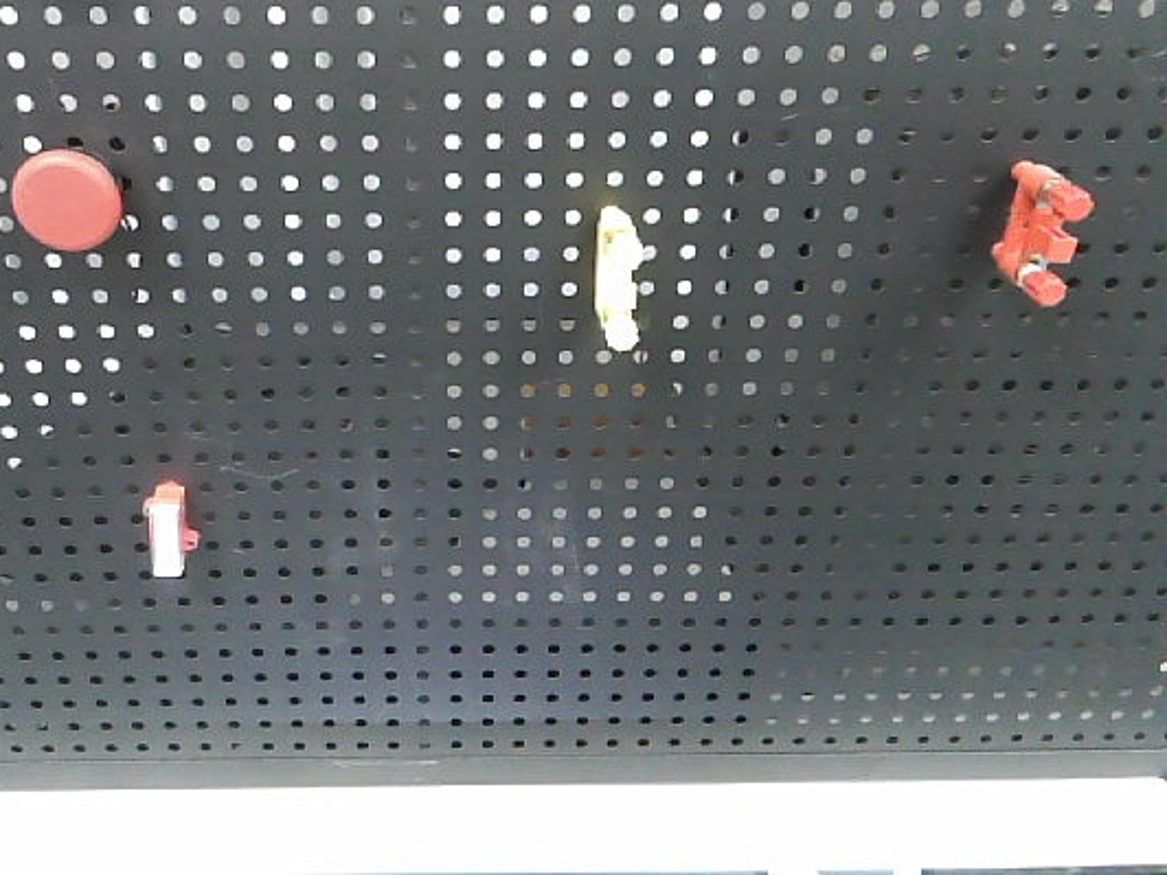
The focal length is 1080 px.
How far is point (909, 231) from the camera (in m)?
0.436
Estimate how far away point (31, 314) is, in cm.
44.0
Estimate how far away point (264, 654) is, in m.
0.522
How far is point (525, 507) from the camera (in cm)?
48.6
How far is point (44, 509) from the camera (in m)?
0.484
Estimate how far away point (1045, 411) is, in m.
0.469
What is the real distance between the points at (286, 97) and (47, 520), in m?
0.226
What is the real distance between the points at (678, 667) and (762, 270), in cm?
20.9
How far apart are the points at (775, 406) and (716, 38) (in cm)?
16.1
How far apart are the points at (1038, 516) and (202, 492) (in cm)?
37.7
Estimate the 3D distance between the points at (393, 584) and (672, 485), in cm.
13.7
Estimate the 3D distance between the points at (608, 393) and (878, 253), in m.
0.124
